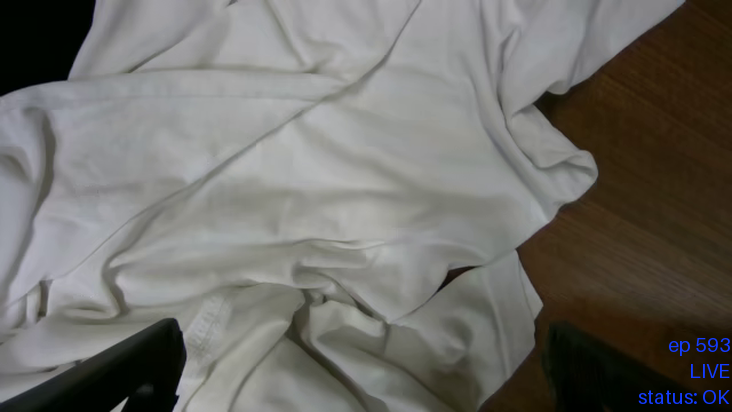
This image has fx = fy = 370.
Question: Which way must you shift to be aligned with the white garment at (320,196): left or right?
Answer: left

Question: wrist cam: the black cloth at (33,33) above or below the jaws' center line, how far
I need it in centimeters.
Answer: up: 6.9 centimetres

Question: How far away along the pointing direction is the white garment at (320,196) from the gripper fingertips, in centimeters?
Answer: about 11.1 centimetres

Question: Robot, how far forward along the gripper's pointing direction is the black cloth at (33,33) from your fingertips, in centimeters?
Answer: about 11.7 centimetres

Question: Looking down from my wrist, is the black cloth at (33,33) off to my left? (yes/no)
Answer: yes

